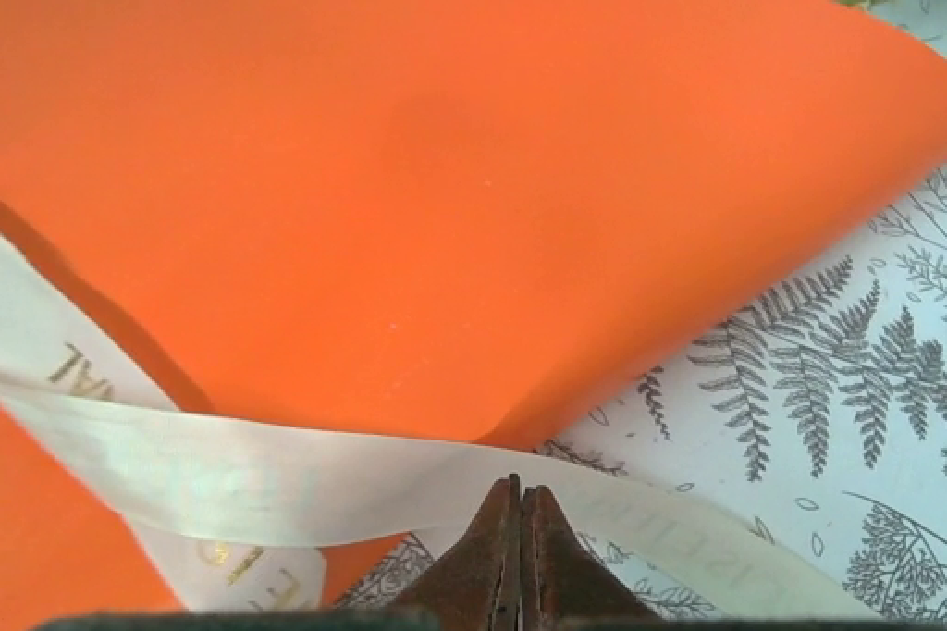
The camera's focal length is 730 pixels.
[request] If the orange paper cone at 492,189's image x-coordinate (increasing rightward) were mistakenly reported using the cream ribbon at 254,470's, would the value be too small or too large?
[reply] too small
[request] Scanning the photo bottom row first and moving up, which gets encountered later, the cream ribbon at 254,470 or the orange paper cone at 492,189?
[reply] the orange paper cone
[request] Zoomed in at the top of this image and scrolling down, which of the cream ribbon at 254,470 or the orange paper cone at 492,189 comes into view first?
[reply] the orange paper cone
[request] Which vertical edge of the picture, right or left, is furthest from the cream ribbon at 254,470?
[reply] right
